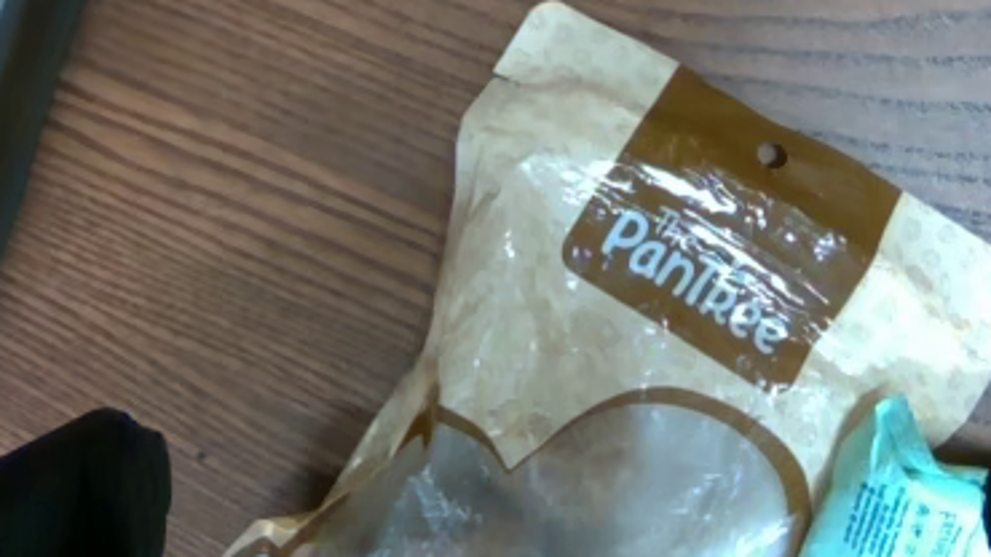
Input: Check the distance from my fingertips to the tan Panitee pouch at <705, 287>. A rough figure will do. Spell it out.
Output: Thirteen centimetres
